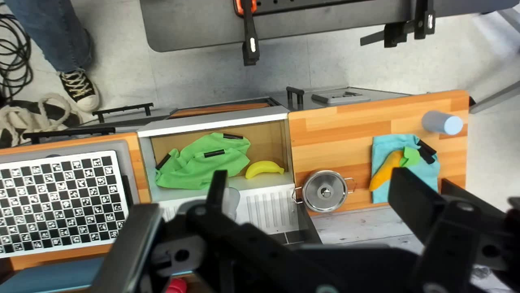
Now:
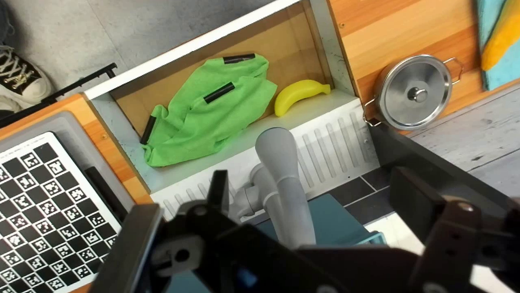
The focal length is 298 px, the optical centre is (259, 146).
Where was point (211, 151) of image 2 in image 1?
[197, 187]
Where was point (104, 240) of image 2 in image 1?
[116, 221]
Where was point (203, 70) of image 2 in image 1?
[209, 137]
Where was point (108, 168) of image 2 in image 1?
[133, 179]
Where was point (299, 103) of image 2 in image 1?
[262, 174]
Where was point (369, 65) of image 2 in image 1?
[305, 166]
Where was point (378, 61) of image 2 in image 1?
[311, 165]
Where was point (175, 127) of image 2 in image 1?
[180, 165]
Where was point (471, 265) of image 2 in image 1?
on the gripper
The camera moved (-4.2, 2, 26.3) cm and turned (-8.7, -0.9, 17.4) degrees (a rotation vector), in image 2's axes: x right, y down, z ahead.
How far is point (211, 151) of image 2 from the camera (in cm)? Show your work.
Match in image 1: (197, 187)
Lens distortion: small
With the camera's turn undone = (197, 187) rotated by (8.7, 0.9, -17.4) degrees = (211, 158)
Disparity in y = 158 - 151 = 7 px, too small to triangulate
Estimated depth ≈ 46.0 cm
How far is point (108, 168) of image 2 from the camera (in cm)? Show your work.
Match in image 1: (133, 179)
Lens distortion: small
With the camera's turn undone = (133, 179) rotated by (8.7, 0.9, -17.4) degrees = (149, 169)
Disparity in x = 149 - 108 = 41 px
Pixels from centre = 149 - 259 = -110 px
Depth = (focal length * move right - pixels from centre * move ahead) / disparity = (298 * (-4.2) - (-110) * 26.3) / 41 = (-1251.6 - (-2893)) / 41 = 1641.4 / 41 = 40.0 cm
